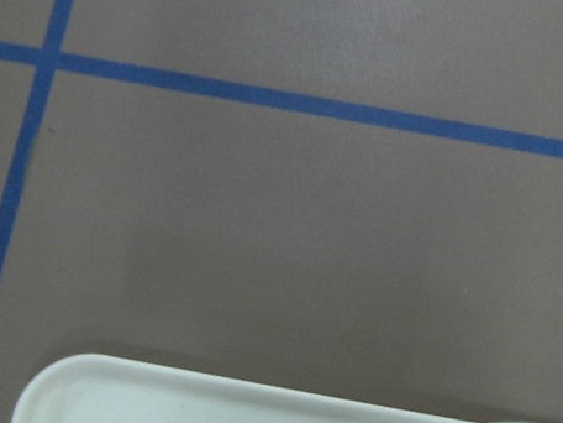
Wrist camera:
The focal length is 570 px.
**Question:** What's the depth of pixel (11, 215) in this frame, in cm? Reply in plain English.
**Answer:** Pixel (11, 215) appears at a camera distance of 29.4 cm.

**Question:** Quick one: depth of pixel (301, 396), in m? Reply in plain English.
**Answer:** Relative to the camera, pixel (301, 396) sits at a depth of 0.275 m.

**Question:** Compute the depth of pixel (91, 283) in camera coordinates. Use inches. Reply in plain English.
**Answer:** From where the picture was taken, pixel (91, 283) is about 11.4 in away.

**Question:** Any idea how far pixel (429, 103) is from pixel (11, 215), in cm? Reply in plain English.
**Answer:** Straight-line distance, pixel (429, 103) to pixel (11, 215): 22.7 cm.

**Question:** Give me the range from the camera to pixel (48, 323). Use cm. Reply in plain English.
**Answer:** In this image, the depth of pixel (48, 323) is roughly 28.5 cm.

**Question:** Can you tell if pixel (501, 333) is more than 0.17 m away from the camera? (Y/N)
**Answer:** Y.

